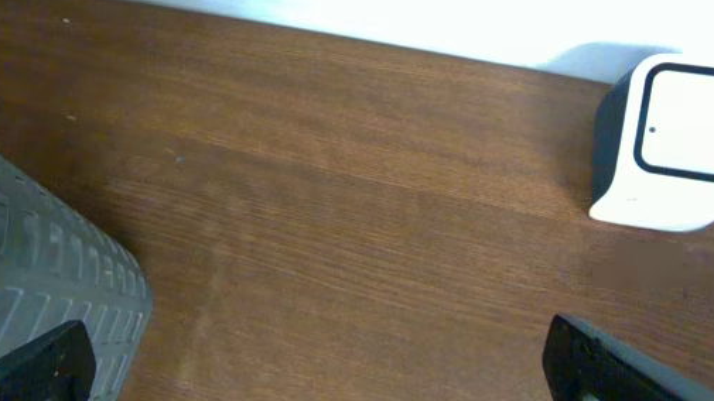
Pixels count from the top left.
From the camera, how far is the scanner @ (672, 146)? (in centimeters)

36.6 centimetres, roughly.

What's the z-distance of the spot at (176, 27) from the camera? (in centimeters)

I'd estimate 48.4 centimetres.

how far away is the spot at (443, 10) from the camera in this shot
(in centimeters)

It's about 42.1 centimetres away.

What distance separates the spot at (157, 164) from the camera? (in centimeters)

About 43.5 centimetres from the camera.

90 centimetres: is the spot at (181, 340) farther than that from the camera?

No.

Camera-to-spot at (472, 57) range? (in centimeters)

Looks like 47.3 centimetres.

